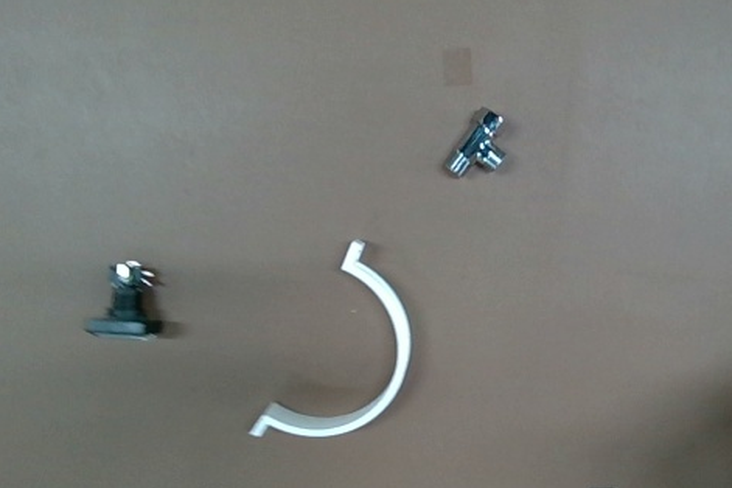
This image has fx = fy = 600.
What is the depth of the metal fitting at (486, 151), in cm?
49.8
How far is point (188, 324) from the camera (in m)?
0.53
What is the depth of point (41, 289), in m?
0.53
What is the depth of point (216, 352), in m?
0.54
